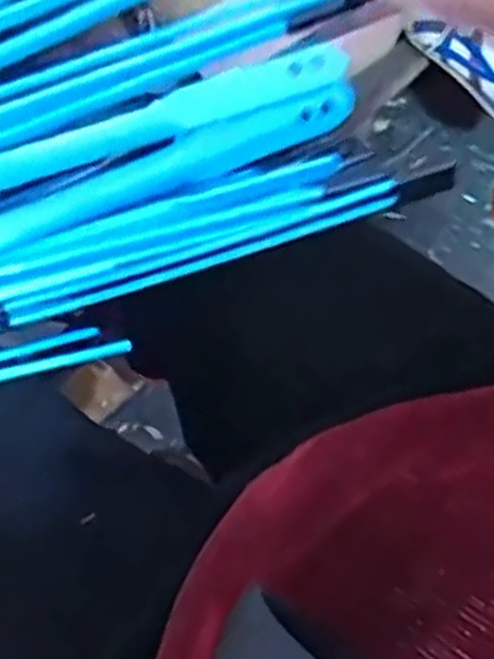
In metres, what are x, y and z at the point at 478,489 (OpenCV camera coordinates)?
(0.072, 0.052, 0.260)

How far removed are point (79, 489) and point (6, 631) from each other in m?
0.089

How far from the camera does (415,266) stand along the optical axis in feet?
1.559

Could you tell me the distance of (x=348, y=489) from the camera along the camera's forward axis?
300 millimetres

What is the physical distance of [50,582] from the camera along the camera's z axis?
36.4cm

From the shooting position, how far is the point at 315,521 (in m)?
0.299

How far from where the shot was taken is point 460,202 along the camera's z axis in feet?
4.045

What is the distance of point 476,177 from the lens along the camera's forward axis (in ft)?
4.137

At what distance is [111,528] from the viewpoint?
40.4 cm

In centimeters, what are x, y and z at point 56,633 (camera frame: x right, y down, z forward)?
(-8.4, 13.6, 34.8)

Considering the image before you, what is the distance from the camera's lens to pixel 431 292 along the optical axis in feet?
1.555

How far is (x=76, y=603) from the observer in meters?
0.366

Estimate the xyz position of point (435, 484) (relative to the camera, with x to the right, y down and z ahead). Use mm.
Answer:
(62, 53, 274)
